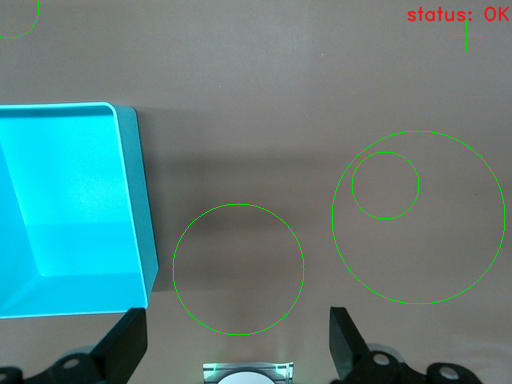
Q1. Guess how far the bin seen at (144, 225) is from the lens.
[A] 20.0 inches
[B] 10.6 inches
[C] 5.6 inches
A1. [A] 20.0 inches

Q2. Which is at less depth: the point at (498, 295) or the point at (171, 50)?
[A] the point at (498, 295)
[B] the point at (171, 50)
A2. [B] the point at (171, 50)

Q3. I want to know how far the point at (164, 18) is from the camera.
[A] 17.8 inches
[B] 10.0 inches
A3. [A] 17.8 inches

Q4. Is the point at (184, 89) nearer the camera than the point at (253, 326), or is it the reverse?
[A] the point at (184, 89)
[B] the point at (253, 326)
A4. [A] the point at (184, 89)

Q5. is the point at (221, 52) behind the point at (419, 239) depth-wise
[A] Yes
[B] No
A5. [B] No

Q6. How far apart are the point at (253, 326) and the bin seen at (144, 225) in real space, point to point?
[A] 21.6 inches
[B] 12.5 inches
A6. [B] 12.5 inches

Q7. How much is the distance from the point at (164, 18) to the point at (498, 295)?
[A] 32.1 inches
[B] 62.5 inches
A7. [A] 32.1 inches

